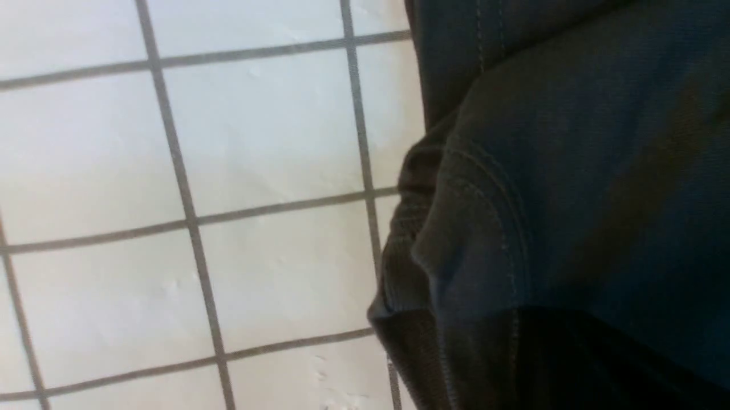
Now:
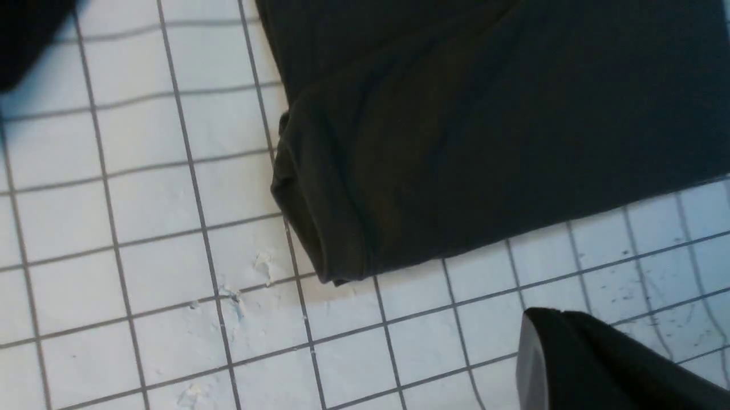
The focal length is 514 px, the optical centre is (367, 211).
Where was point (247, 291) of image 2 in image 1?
out of view
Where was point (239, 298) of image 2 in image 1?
out of view
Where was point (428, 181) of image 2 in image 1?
out of view
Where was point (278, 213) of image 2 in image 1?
[377, 327]
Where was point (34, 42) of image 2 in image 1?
out of view
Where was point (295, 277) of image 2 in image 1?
out of view
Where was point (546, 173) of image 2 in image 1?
out of view
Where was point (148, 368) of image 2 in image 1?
out of view
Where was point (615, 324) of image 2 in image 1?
out of view
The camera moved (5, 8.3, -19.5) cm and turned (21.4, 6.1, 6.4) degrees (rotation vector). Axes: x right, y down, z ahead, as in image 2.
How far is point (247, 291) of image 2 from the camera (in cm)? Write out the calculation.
Same point in image 1: out of view, so can't triangulate
Estimated depth ~ 30.8 cm
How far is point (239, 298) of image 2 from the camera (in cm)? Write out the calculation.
Same point in image 1: out of view, so can't triangulate
Estimated depth ~ 30.7 cm
